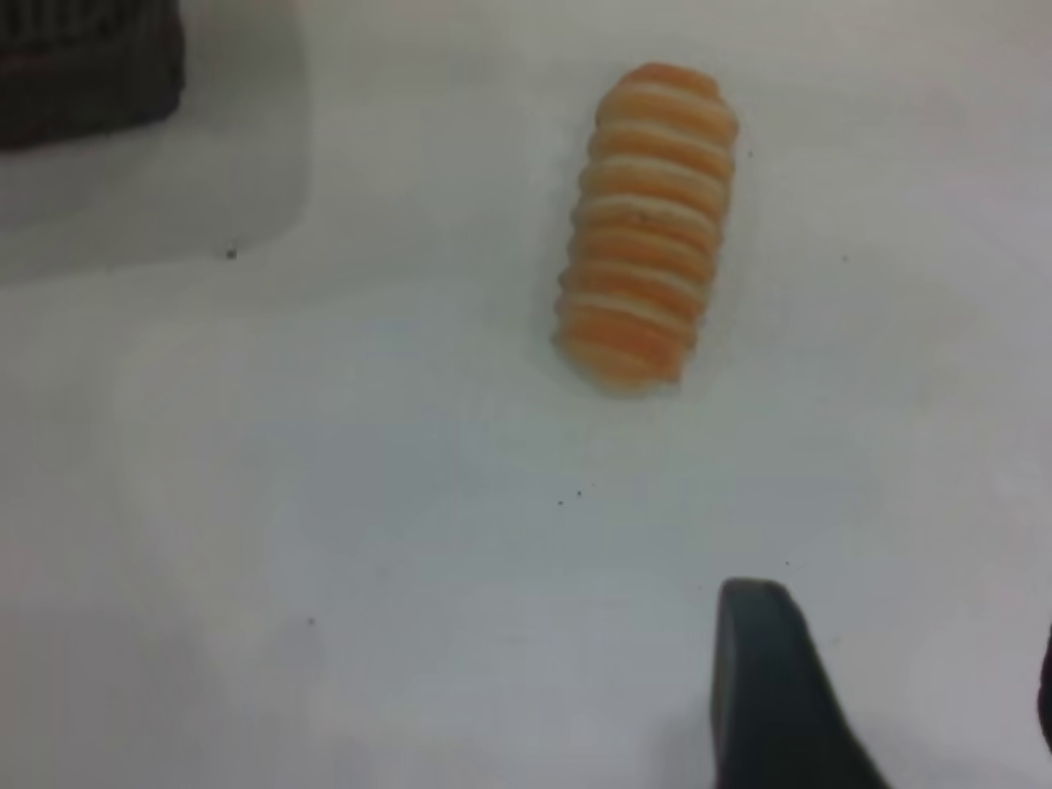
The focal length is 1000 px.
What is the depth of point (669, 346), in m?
0.402
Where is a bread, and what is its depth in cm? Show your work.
Position in the image: (645, 222)
Endpoints: (613, 388), (680, 68)
Size in pixels = √((680 - 613)² + (388 - 68)²) = 327 px
Actual size ≈ 14.5 cm
Distance from the camera = focal length · actual size / size in pixels = 1000 · 14.5 / 327 = 44.3 cm
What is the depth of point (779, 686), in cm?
9.7
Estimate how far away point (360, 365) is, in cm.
44.3
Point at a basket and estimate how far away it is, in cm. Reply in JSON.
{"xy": [83, 74], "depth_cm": 45.4}
